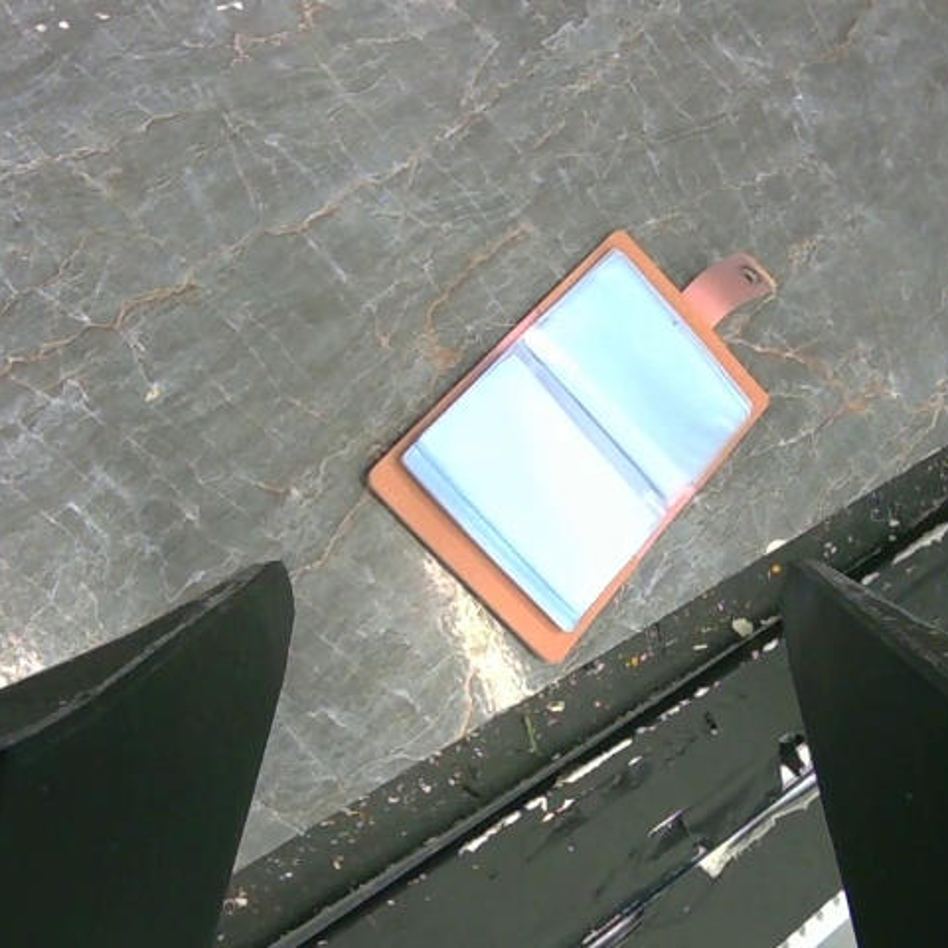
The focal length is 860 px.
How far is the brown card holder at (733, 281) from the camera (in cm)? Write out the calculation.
True span ≈ 17.7 cm
Edge pixels: (456, 574), (761, 269)
Span in pixels = √((761 - 456)² + (574 - 269)²) = 431 px
Depth = focal length · true span / span in pixels = 860 · 17.7 / 431 = 35.3 cm
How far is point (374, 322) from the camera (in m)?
0.326
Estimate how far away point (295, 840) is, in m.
0.298
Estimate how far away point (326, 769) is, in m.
0.301
